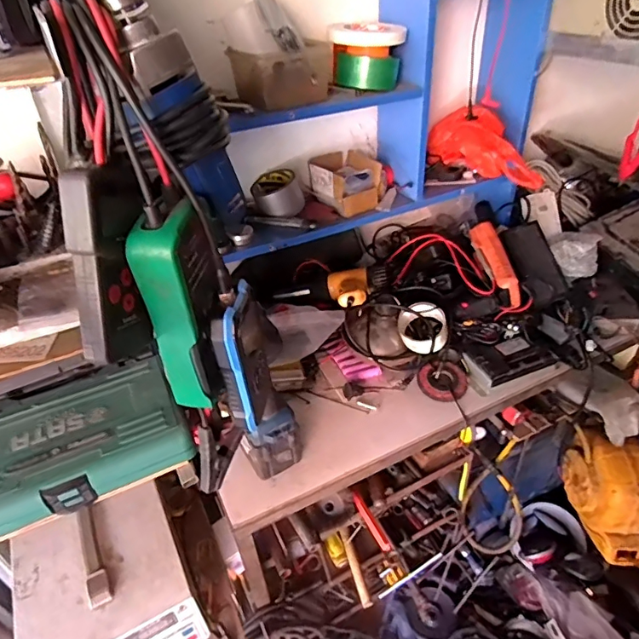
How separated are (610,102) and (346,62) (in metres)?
0.71

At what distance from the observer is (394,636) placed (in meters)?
1.31

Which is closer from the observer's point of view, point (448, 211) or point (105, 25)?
point (105, 25)

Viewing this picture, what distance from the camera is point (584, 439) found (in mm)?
1180

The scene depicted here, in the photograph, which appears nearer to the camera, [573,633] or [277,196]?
[277,196]

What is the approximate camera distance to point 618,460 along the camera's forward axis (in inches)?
43.76

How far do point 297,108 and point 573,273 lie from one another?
0.63m

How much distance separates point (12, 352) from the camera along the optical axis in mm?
430

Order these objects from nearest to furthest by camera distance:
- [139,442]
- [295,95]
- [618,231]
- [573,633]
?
[139,442], [295,95], [618,231], [573,633]

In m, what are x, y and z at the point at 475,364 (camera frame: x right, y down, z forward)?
(0.285, 0.082, 0.876)

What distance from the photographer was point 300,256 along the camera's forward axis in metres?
1.04

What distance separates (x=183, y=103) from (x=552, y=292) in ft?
2.68

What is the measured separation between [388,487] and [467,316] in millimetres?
358

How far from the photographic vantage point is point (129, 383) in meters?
0.63

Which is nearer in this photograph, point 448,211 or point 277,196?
point 277,196

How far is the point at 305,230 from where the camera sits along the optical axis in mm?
897

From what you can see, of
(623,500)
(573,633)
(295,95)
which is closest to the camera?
(295,95)

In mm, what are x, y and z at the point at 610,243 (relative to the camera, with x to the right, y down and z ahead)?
(597, -156, 985)

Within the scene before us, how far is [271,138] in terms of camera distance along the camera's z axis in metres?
0.95

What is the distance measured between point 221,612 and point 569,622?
1.04m

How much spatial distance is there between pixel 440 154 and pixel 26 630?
1.07m

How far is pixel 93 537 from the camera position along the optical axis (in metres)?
0.66

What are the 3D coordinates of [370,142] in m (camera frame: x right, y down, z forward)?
(0.109, -0.379, 1.029)
